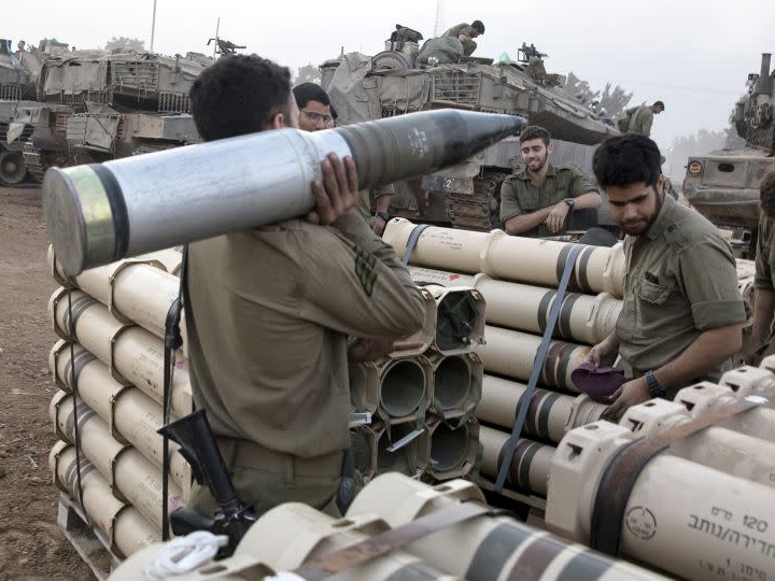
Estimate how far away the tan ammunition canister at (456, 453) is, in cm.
412.5
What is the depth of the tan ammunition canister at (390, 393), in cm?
381.3
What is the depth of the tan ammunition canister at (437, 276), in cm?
519.1
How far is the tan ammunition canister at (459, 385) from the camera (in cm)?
407.8
